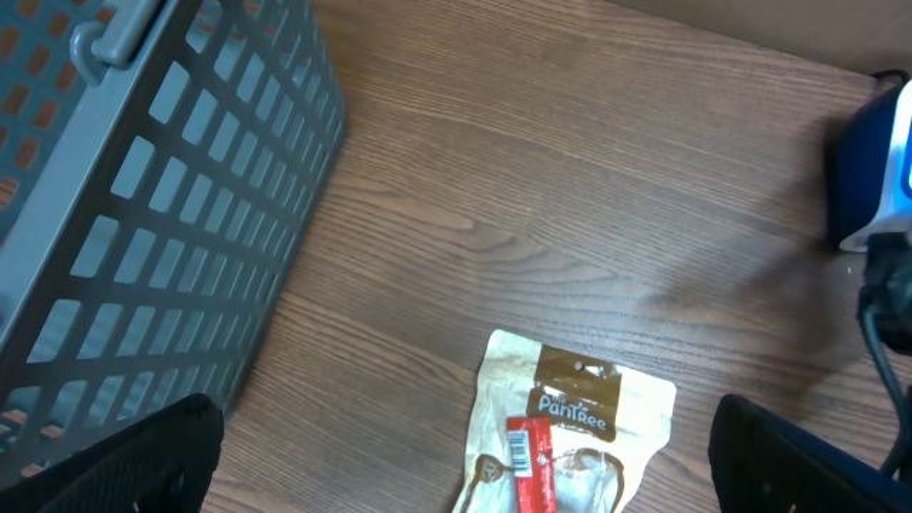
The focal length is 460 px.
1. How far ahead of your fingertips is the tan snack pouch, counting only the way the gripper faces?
Approx. 8.2 inches.
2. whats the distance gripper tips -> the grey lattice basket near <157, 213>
Approx. 7.4 inches.
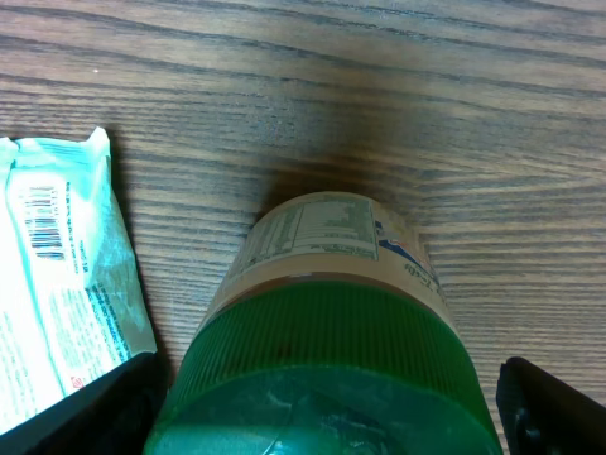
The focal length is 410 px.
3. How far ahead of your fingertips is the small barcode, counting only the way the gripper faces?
Approx. 1.7 inches.
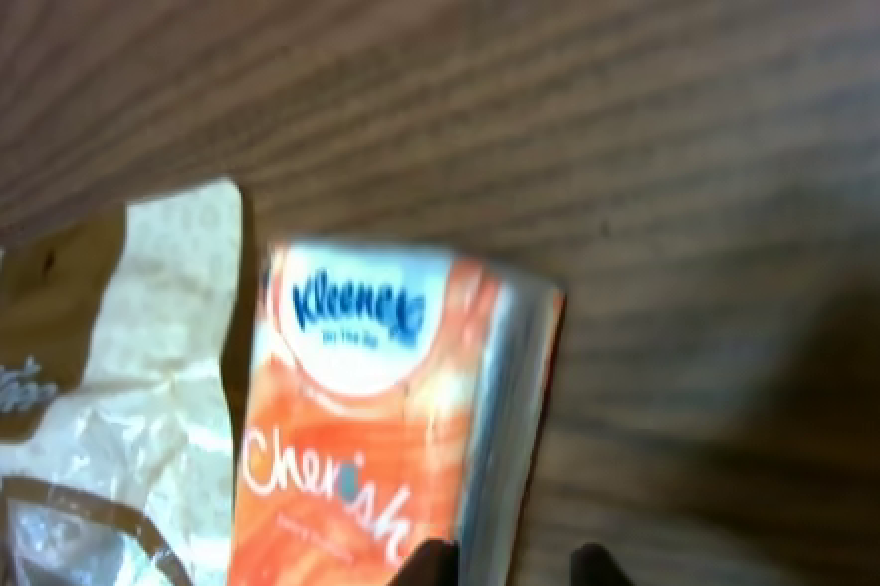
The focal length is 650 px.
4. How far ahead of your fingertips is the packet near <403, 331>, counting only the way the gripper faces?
Approx. 0.9 inches.
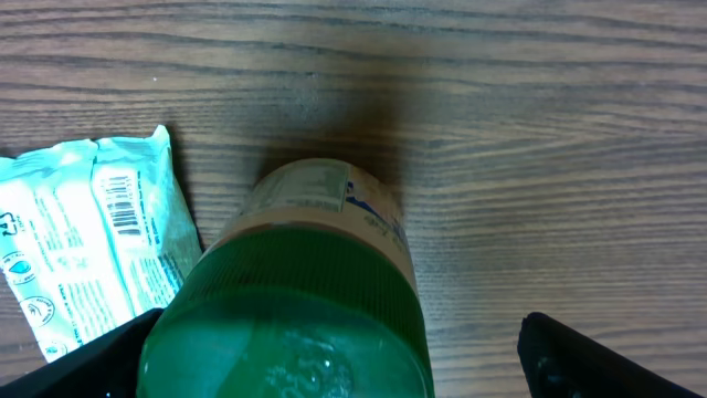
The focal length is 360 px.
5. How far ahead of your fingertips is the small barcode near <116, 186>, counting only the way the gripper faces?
Approx. 2.0 inches.
